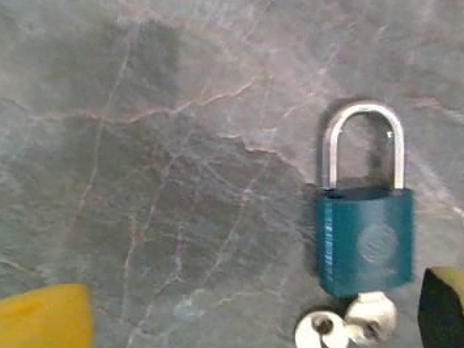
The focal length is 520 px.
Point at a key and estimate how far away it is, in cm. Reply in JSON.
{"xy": [322, 327], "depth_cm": 13.7}
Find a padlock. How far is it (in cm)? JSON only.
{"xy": [365, 223], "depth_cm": 12.7}
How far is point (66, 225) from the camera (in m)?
0.120
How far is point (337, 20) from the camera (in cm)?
13.1
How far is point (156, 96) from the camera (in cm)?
12.2
